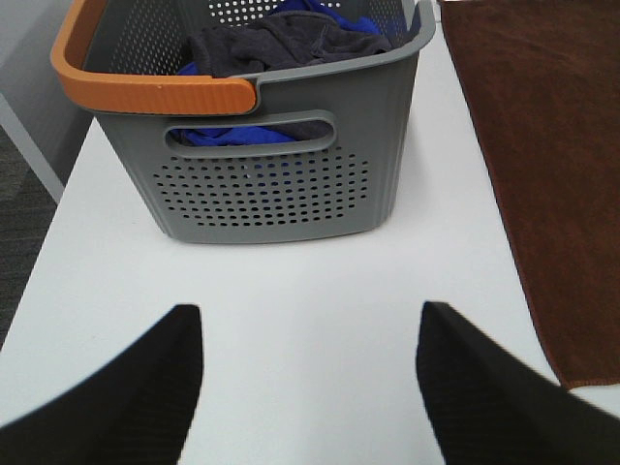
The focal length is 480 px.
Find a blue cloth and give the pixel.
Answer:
[232,134]

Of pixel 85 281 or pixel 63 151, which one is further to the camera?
pixel 63 151

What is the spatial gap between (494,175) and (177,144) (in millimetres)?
318

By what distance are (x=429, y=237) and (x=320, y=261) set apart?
104mm

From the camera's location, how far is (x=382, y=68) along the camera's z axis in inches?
11.84

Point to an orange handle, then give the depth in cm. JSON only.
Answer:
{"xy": [145, 92], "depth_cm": 30.1}

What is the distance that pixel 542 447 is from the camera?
6.3 centimetres

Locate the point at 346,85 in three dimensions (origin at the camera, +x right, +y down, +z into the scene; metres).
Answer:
(0.024, -0.080, 0.307)

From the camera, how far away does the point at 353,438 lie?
0.338 m

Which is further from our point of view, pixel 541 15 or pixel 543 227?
pixel 541 15

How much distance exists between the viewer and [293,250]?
0.446 meters

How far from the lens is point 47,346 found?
1.310ft

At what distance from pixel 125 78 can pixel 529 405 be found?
29.5cm

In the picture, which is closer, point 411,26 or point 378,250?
point 411,26

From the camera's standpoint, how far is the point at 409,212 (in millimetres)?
466

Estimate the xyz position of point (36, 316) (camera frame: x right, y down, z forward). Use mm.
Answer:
(-236, 91, 418)

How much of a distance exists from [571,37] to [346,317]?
1.682 feet

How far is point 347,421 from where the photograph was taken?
345 millimetres

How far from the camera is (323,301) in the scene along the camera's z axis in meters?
0.409
